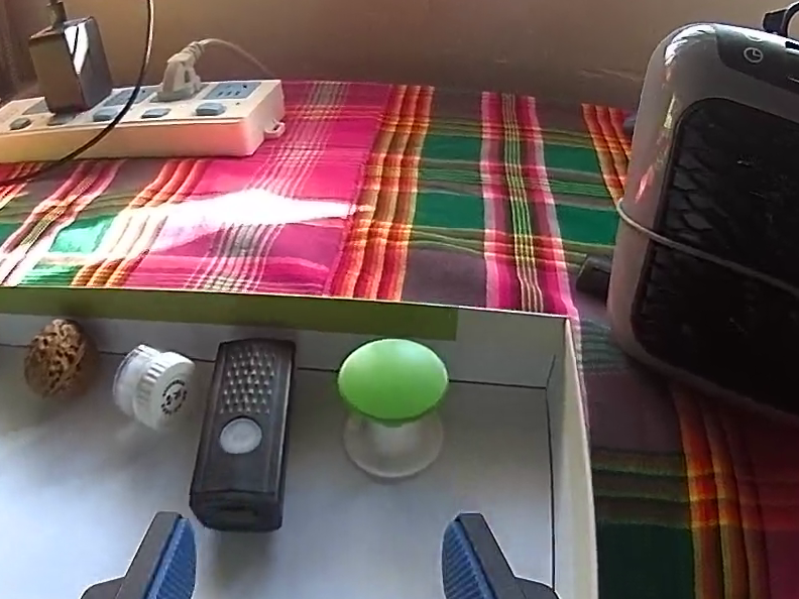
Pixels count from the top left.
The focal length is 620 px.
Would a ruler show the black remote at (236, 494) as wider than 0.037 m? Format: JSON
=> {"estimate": false}
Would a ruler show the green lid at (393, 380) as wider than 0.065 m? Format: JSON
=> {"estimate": false}
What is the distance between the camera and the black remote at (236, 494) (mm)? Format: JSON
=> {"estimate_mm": 171}
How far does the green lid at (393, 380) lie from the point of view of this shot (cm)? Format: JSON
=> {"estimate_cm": 18.2}
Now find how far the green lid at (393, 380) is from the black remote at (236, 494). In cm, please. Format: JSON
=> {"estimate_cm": 5.6}
